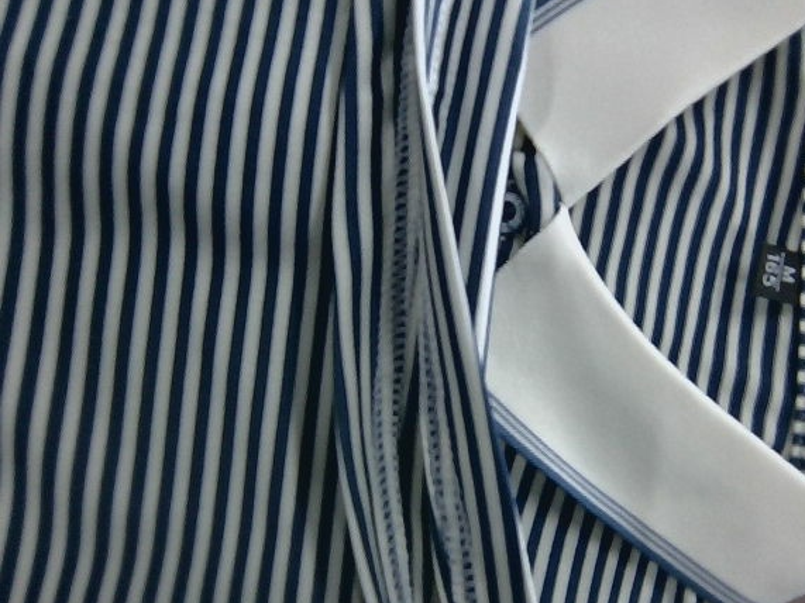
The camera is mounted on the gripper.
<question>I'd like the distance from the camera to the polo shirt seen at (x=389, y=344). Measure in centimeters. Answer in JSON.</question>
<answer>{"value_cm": 15.0}</answer>
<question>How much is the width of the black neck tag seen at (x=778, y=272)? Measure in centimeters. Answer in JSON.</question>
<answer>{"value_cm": 1.2}</answer>
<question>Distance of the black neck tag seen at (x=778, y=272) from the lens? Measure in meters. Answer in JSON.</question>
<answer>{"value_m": 0.170}</answer>
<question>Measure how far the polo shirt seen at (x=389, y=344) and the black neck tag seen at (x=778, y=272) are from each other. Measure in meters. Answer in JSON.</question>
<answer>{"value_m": 0.103}</answer>
